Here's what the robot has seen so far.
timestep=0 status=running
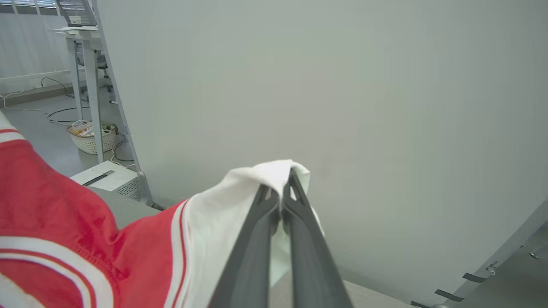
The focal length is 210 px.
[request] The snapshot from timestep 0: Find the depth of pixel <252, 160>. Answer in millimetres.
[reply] 601 mm
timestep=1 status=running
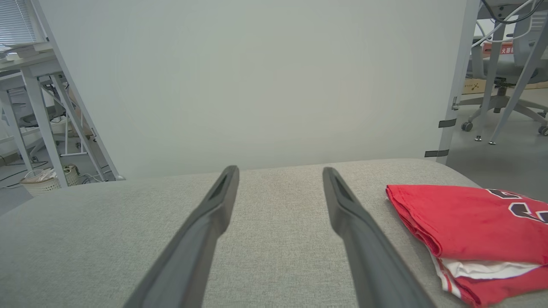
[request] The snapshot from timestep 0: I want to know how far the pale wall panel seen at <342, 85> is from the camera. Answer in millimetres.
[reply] 413 mm
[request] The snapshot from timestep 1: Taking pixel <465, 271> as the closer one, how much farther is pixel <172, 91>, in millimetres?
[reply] 466 mm
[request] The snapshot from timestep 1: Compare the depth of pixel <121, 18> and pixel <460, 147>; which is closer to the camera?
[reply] pixel <121, 18>
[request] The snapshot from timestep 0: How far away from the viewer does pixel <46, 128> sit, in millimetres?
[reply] 1797 mm
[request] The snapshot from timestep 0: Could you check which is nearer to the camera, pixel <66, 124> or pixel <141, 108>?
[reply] pixel <141, 108>
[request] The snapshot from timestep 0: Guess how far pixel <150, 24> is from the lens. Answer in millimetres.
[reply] 544 mm
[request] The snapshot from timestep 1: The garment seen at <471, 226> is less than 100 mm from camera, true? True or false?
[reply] false
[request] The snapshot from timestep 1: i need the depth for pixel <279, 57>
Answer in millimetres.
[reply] 572 mm
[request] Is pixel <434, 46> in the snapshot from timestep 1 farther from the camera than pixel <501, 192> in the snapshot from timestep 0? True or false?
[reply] true
